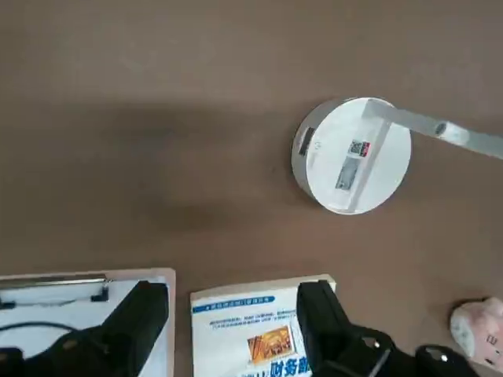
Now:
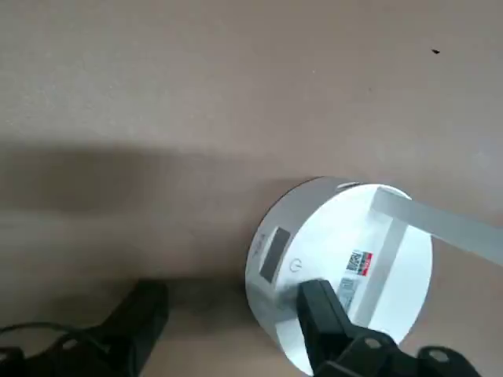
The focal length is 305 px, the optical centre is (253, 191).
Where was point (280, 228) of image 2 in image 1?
[309, 127]
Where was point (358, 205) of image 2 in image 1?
[356, 111]
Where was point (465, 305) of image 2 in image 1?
[456, 189]
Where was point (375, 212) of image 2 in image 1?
[368, 115]
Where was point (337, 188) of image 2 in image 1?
[344, 101]
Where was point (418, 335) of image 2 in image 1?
[414, 207]
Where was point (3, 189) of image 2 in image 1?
[171, 111]
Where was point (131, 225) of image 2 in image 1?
[228, 129]
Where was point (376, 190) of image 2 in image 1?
[367, 101]
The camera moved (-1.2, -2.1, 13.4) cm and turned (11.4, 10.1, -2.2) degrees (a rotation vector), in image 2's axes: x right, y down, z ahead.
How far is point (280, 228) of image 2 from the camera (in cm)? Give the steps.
Match in image 1: (309, 127)
Lens distortion: small
With the camera's turn undone = (309, 127) rotated by (-11.4, -10.1, 2.2) degrees = (255, 190)
Parallax in y = 190 - 228 = -38 px
Pixels from centre = 190 - 191 = -1 px
Depth = (focal length × move down - pixels from centre × move ahead) / parallax = (305 × (-2.1) - (-1) × 13.4) / (-38) = (-640.5 - (-13.4)) / (-38) = -627.1 / (-38) = 16.5 cm
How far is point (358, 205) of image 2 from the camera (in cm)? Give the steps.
Match in image 1: (356, 111)
Lens distortion: small
With the camera's turn undone = (356, 111) rotated by (-11.4, -10.1, 2.2) degrees = (298, 178)
Parallax in x = 298 - 358 = -60 px
Pixels from centre = 298 - 253 = 45 px
Depth = (focal length × move right - pixels from centre × move ahead) / parallax = (305 × (-1.2) - 45 × 13.4) / (-60) = (-366 - 603) / (-60) = -969 / (-60) = 16.1 cm
